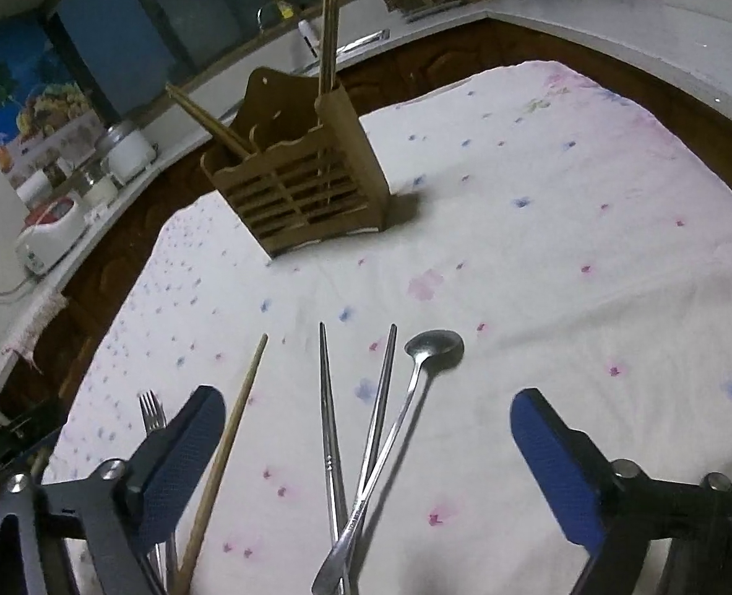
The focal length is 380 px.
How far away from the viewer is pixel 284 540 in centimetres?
18.7

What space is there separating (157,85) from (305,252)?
2.183 meters

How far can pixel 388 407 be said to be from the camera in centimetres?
22.6

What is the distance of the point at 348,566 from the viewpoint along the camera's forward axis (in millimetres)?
163

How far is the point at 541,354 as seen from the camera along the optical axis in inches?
7.92

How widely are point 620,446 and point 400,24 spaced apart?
1759mm

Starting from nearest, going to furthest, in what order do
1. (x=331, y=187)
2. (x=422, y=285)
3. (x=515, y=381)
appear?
(x=515, y=381) → (x=422, y=285) → (x=331, y=187)

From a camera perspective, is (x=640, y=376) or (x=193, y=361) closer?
(x=640, y=376)

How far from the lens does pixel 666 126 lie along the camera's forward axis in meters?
0.338

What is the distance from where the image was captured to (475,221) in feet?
1.009

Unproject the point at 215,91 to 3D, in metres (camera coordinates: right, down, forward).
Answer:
(-0.786, -1.067, 1.664)

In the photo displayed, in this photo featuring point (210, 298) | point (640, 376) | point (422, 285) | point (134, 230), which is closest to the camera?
point (640, 376)

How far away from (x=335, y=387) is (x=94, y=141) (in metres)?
2.434

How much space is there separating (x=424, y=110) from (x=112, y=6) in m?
2.303

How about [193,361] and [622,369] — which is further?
[193,361]

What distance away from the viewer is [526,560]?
13.0 cm

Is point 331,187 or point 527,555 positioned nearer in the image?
point 527,555

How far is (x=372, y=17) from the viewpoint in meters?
1.400

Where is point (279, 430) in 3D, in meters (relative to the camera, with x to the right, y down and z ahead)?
(-0.060, 0.092, 0.248)

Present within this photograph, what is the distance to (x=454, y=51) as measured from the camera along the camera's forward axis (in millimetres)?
1071

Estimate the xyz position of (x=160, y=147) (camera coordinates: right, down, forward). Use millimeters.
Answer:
(-1201, -866, 1864)

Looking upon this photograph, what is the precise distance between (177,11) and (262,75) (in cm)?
200.3

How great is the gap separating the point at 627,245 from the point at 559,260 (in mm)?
52
